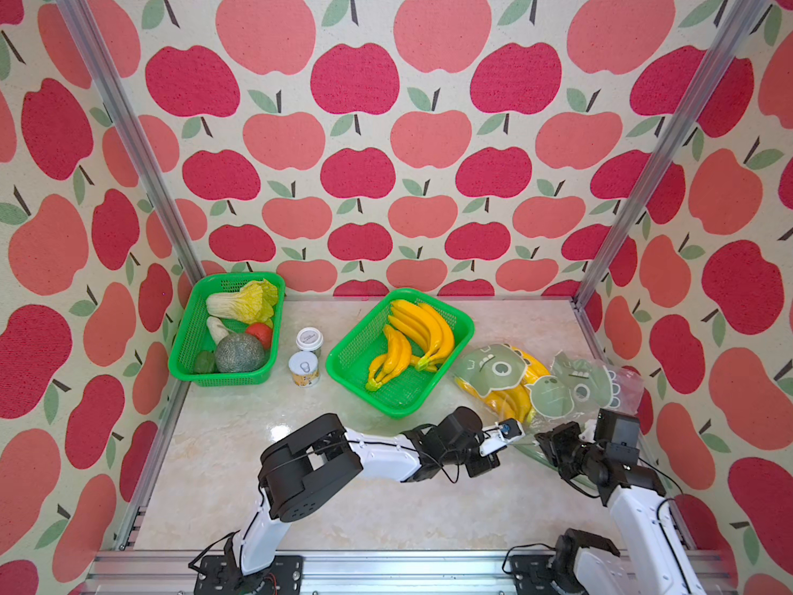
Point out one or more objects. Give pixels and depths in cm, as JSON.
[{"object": "yellow banana bunch", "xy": [426, 326], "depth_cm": 104.3}, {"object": "red tomato toy", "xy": [261, 330], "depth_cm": 105.7}, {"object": "green pepper toy", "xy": [206, 359], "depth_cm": 101.5}, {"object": "green netted melon", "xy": [235, 351], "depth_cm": 96.1}, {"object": "white mushroom toy", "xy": [217, 330], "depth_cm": 110.1}, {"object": "white lidded cup", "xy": [308, 338], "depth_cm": 104.7}]
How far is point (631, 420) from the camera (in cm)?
64.1
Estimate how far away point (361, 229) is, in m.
1.092
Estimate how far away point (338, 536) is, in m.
0.806
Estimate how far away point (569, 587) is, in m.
0.701
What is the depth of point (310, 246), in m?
1.126
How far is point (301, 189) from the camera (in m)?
0.996
